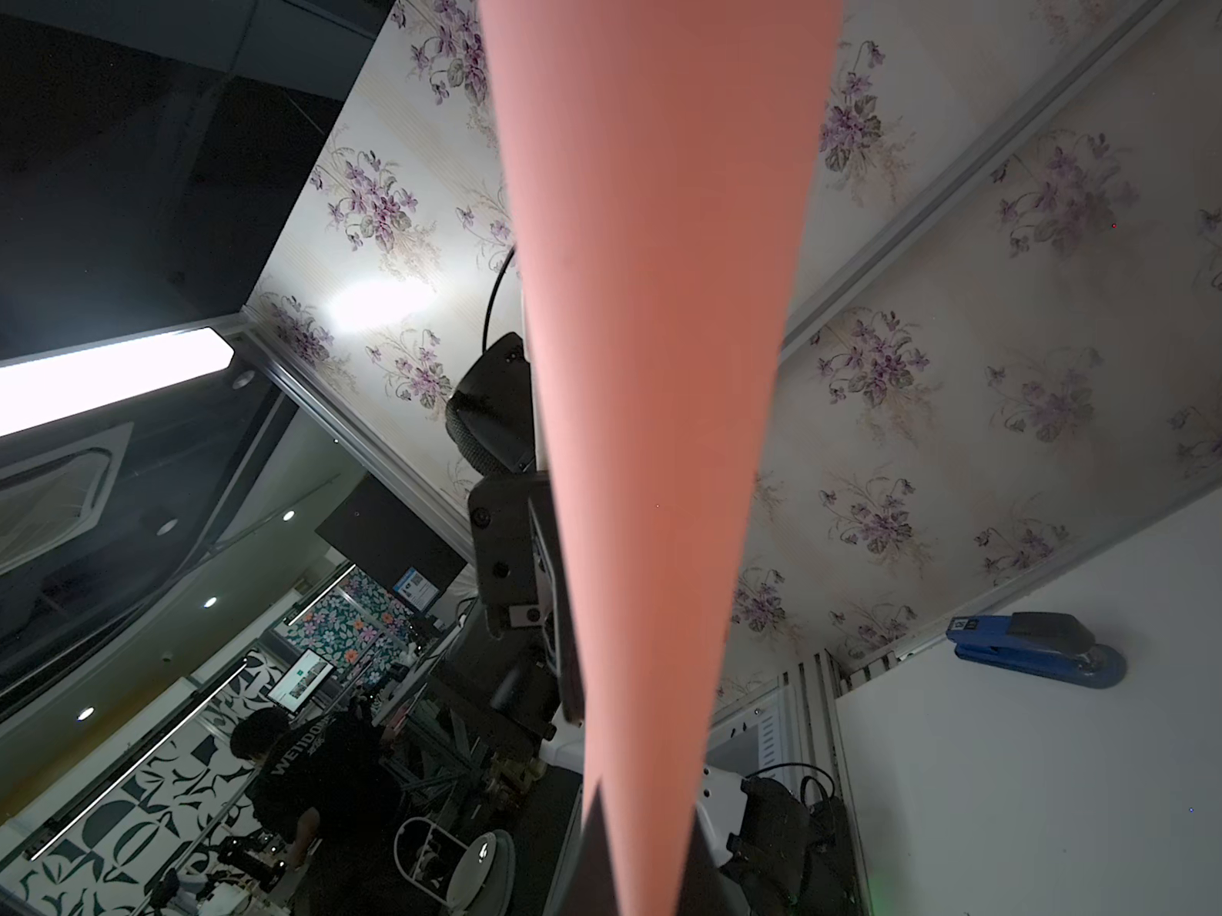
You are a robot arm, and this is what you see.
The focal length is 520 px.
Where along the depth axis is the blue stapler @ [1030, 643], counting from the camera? The depth is 50.5 cm.
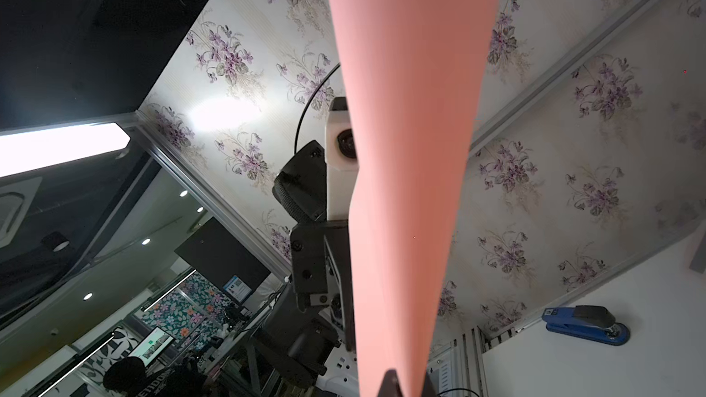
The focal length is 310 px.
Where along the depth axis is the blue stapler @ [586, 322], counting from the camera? The depth is 56.4 cm.
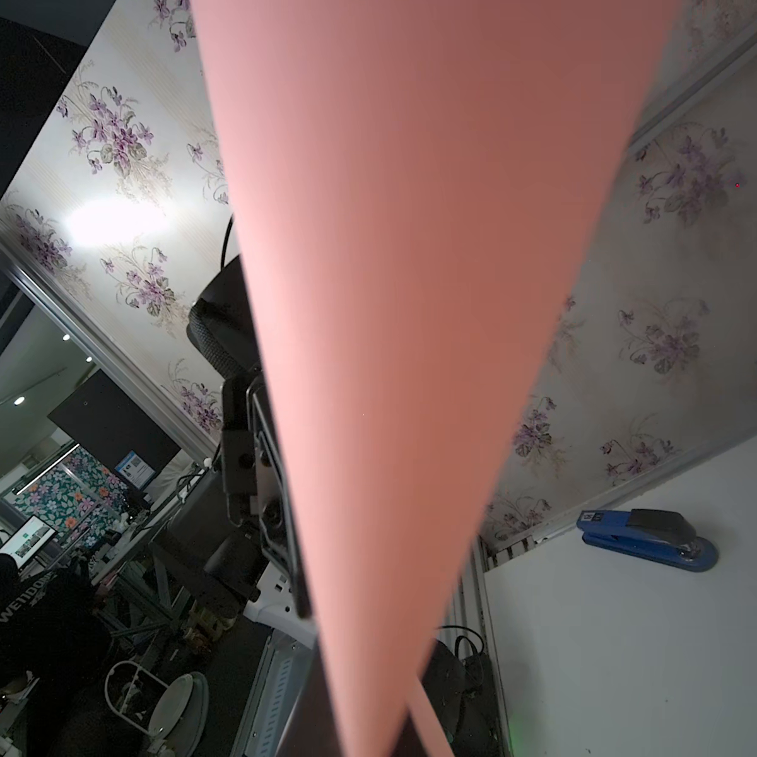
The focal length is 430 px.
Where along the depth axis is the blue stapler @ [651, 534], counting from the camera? The depth is 51.1 cm.
